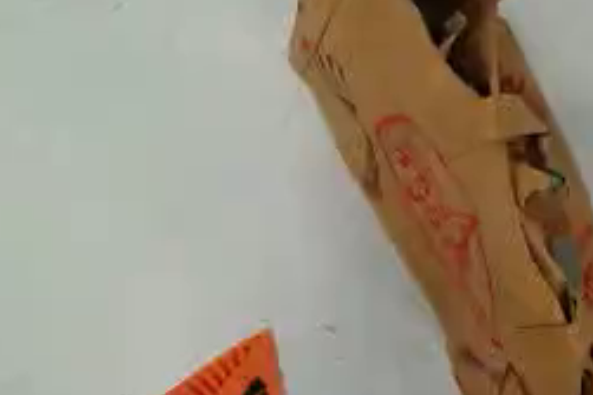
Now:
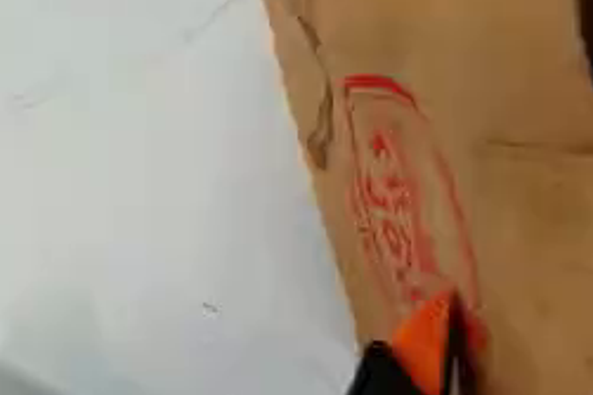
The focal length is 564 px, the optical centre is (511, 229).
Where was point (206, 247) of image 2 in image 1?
[318, 285]
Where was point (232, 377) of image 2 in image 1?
[360, 377]
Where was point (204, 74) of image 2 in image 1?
[287, 167]
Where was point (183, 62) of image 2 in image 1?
[272, 163]
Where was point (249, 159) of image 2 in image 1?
[330, 214]
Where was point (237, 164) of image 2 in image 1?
[324, 220]
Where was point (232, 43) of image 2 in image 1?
[300, 140]
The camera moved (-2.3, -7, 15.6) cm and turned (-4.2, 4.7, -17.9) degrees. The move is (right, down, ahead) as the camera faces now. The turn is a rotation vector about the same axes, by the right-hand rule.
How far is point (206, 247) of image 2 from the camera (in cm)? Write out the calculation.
Same point in image 1: (318, 285)
Lens distortion: small
With the camera's turn undone = (318, 285) rotated by (4.2, -4.7, 17.9) degrees = (264, 174)
Parallax in y = 174 − 247 = -73 px
Pixels from centre = 174 − 229 = -55 px
Depth = (focal length × move down − pixels from centre × move ahead) ÷ parallax = (564 × (-7) − (-55) × 15.6) ÷ (-73) = (-3948 − (-858)) ÷ (-73) = -3090 ÷ (-73) = 42.3 cm
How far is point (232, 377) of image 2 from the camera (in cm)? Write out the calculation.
Same point in image 1: (360, 377)
Lens distortion: small
With the camera's turn undone = (360, 377) rotated by (4.2, -4.7, 17.9) degrees = (279, 277)
Parallax in y = 277 − 377 = -100 px
Pixels from centre = 277 − 229 = 48 px
Depth = (focal length × move down − pixels from centre × move ahead) ÷ parallax = (564 × (-7) − 48 × 15.6) ÷ (-100) = (-3948 − 748.8) ÷ (-100) = -4696.8 ÷ (-100) = 47.0 cm
